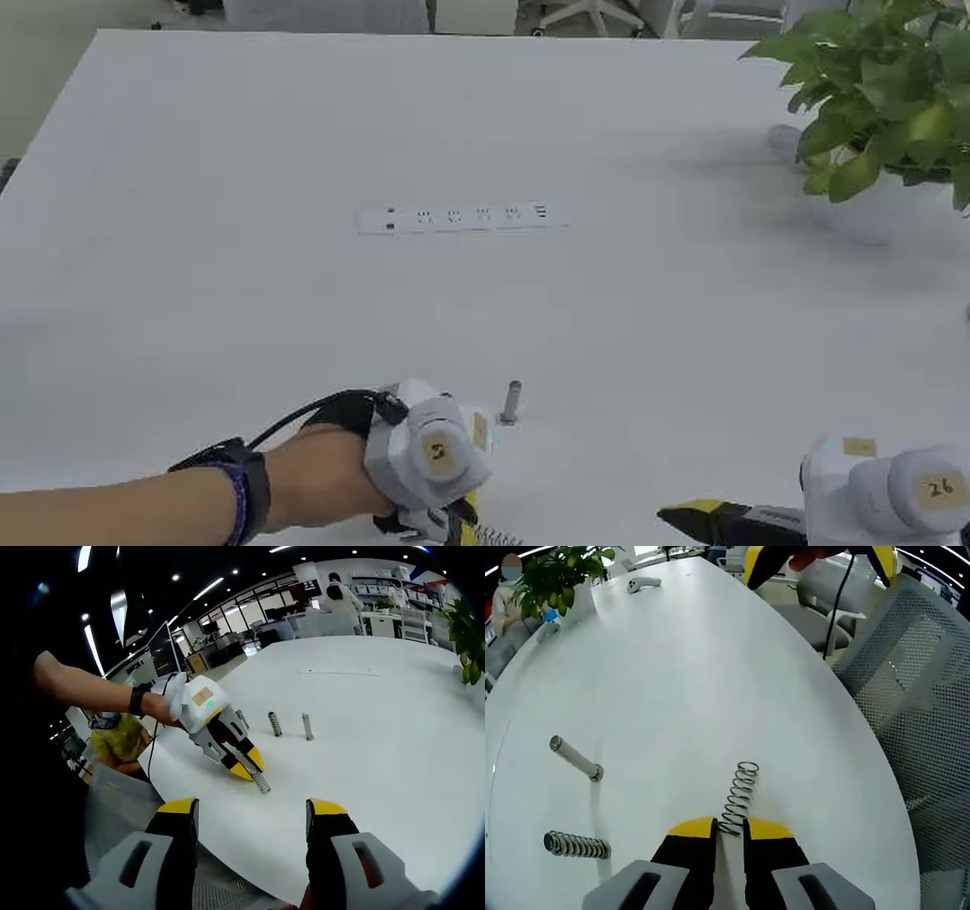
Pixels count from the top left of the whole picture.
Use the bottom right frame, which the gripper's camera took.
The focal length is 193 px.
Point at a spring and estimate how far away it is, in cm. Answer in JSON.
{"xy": [740, 795], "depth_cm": 13.3}
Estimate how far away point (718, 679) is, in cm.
19.7
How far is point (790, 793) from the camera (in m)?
0.132
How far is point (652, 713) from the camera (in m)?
0.175
